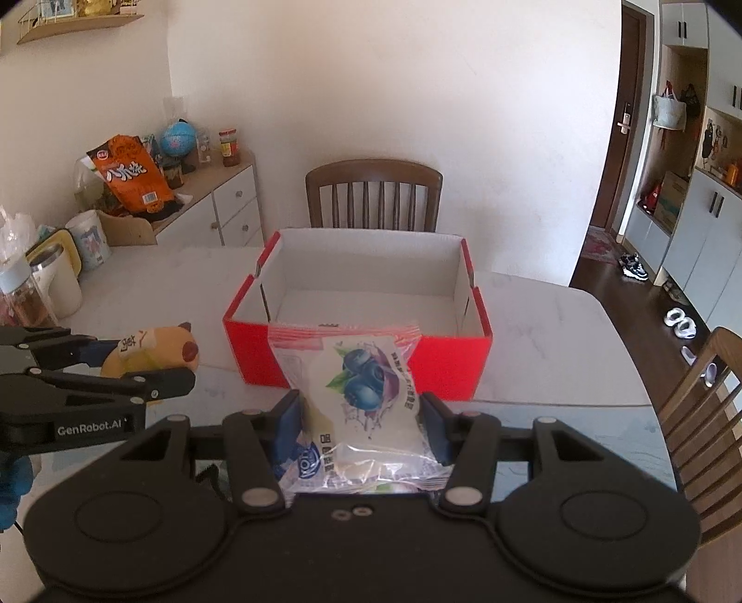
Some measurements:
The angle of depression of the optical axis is 39 deg.
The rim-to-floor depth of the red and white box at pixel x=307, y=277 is 104 mm.
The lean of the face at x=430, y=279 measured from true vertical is 1 deg.
